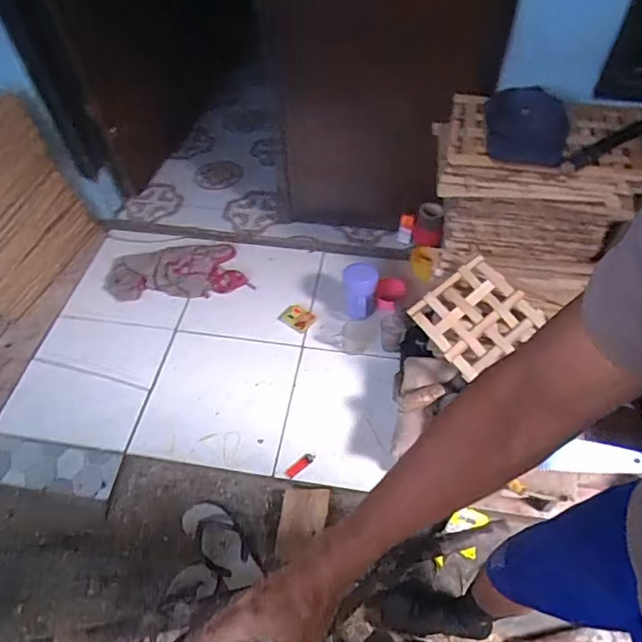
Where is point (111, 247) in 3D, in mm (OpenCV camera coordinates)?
(-686, -241, 1630)

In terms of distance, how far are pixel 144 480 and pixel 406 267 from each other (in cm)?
94.6

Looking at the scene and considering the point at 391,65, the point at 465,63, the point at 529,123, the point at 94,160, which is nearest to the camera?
the point at 529,123

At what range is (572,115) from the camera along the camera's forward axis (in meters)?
1.09

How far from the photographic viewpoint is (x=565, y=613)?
0.70m

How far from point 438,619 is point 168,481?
699 mm

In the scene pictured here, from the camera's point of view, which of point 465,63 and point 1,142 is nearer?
point 1,142

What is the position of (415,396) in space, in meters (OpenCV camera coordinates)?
(0.226, 0.180, 1.192)

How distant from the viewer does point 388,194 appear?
1787mm

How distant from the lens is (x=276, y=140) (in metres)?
1.82

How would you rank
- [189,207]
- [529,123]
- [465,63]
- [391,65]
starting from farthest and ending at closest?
[189,207], [465,63], [391,65], [529,123]

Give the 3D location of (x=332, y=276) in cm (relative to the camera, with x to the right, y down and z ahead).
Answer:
(3.7, -14.0, 156.5)

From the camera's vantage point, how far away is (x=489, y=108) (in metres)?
1.09

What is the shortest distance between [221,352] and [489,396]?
1124 mm

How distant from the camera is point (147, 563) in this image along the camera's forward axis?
116.9 centimetres

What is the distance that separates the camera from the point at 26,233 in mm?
1400

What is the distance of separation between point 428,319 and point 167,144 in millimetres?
1162

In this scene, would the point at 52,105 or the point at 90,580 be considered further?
the point at 52,105

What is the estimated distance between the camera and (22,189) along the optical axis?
1.33 metres

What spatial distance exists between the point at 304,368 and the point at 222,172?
0.83m

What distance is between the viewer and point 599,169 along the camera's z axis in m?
1.02

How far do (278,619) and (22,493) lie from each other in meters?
1.06

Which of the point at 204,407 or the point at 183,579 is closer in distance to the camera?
the point at 183,579
